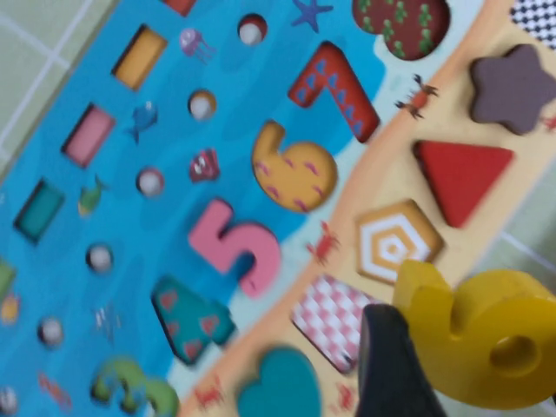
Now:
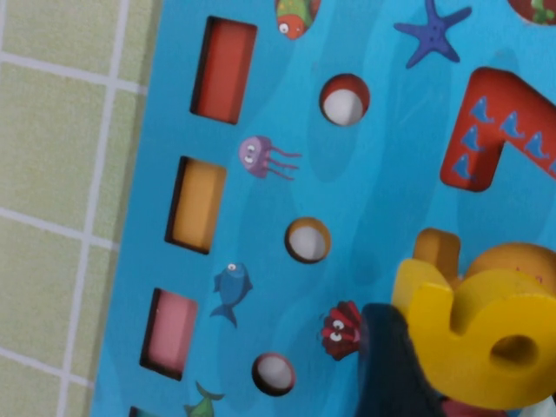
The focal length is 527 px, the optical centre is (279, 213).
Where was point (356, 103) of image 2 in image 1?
[258, 35]
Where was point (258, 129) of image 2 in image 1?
[197, 26]
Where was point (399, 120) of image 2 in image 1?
[277, 53]
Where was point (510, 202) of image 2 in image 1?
[317, 120]
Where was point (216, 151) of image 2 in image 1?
[166, 29]
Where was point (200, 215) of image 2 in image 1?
[139, 66]
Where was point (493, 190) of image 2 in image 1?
[311, 110]
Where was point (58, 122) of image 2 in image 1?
out of view
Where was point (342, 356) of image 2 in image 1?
[196, 180]
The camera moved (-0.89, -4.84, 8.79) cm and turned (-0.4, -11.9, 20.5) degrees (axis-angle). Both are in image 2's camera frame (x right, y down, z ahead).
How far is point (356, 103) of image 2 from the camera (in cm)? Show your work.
Match in image 1: (258, 35)
Lens distortion: small
Corrected for the turn = (258, 35) rotated by (0.4, 11.9, -20.5) degrees = (304, 30)
Parallax in y = 30 - 103 = -73 px
Pixels from centre = 30 - 213 = -183 px
Depth = (focal length · move down - pixels from centre · move ahead) / parallax = (527 · (-4.84) - (-183) · 8.79) / (-73) = (-2550.68 - (-1608.57)) / (-73) = -942.11 / (-73) = 12.9 cm
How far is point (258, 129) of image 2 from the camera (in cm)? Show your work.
Match in image 1: (197, 26)
Lens distortion: small
Corrected for the turn = (197, 26) rotated by (0.4, 11.9, -20.5) degrees = (245, 47)
Parallax in y = 47 - 129 = -82 px
Pixels from centre = 47 - 213 = -166 px
Depth = (focal length · move down - pixels from centre · move ahead) / parallax = (527 · (-4.84) - (-166) · 8.79) / (-82) = (-2550.68 - (-1459.14)) / (-82) = -1091.54 / (-82) = 13.3 cm
